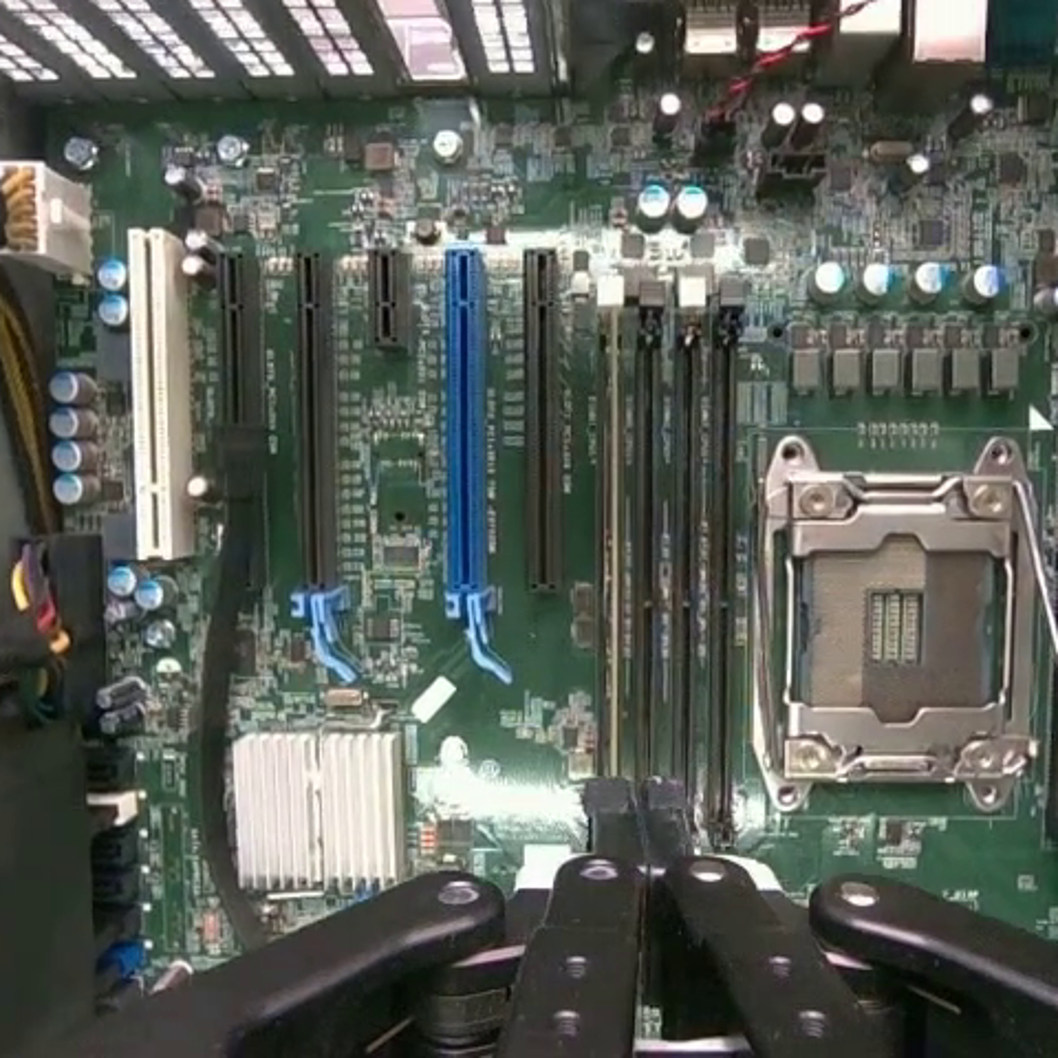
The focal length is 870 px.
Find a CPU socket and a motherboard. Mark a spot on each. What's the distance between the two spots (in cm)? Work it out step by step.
CPU socket: at (895, 578), depth ≈ 23.6 cm
Motherboard: at (759, 452), depth ≈ 23.7 cm
Gap in the image plane ≈ 5.0 cm
Depth gap = 23.7 - 23.6 = 0.1 cm
Total distance = sqrt(gap in the image plane^2 + depth gap^2) = sqrt(5.0^2 + 0.1^2) = 5.0 cm
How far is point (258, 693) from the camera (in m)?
0.245
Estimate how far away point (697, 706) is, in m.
0.240
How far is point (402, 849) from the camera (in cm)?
24.6
